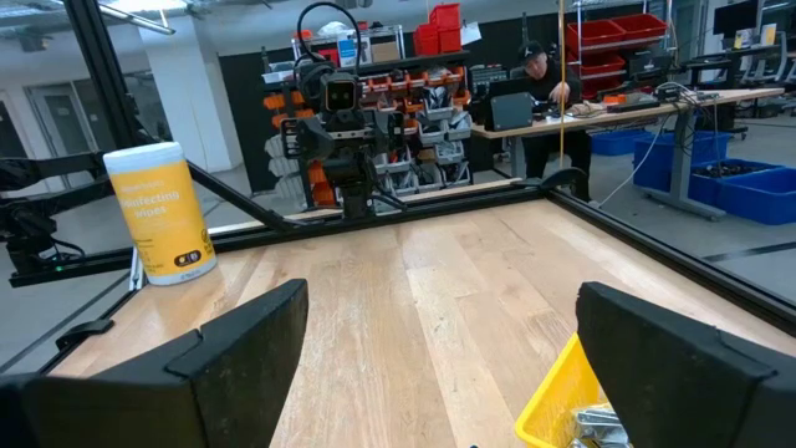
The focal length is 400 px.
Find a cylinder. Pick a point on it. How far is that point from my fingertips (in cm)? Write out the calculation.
Where the fingertips would meet: pixel (439, 294), depth: about 10.9 cm
Cylinder: pixel (147, 168), depth: about 58.0 cm
Ahead = object depth - fingertip depth = 58.0 - 10.9 = 47.1 cm
Right of the fingertips: about -37.8 cm
Down from the fingertips: about -10.2 cm
Straight-line distance = sqrt(ahead^2 + right^2 + down^2) = sqrt(47.1^2 + (-37.8)^2 + (-10.2)^2) = 61.2 cm
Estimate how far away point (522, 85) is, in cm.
227.9
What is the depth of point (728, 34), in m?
4.423
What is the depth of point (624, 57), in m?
4.568
